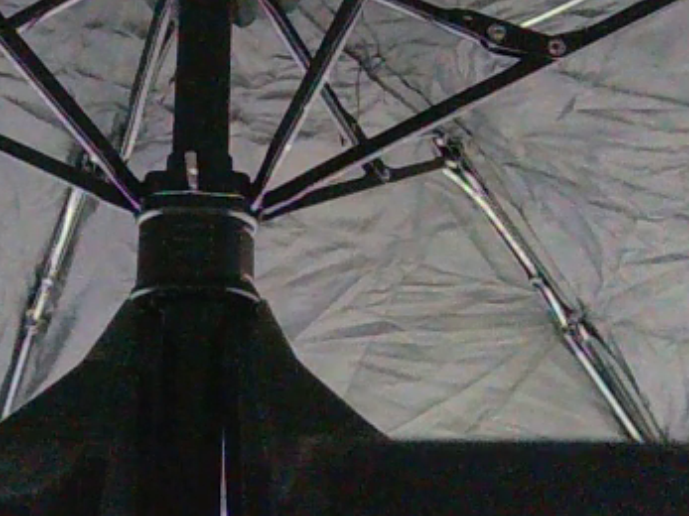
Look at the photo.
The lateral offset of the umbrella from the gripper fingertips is 0.245 m right.
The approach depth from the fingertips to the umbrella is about 0.212 m.
